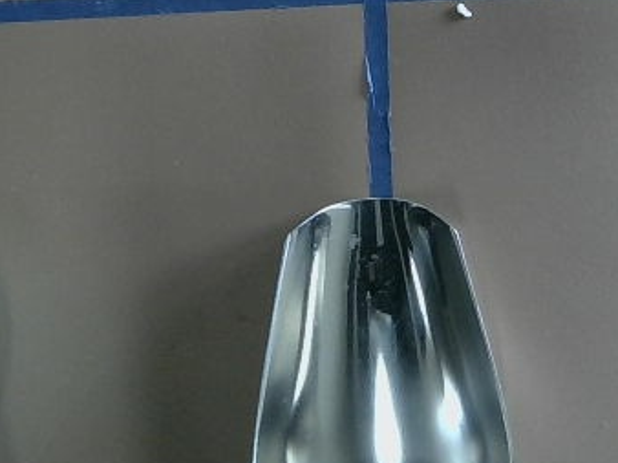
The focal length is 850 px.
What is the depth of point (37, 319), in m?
0.372
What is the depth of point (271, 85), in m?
0.369
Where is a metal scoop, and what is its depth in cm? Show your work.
Location: (383, 447)
Opposite edges: (264, 373), (494, 373)
Size in the image = 494 - 264 = 230 px
Actual size ≈ 9.0 cm
Depth = focal length × actual size / size in the image = 850 × 9.0 / 230 = 33.3 cm
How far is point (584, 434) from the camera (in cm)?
35.1
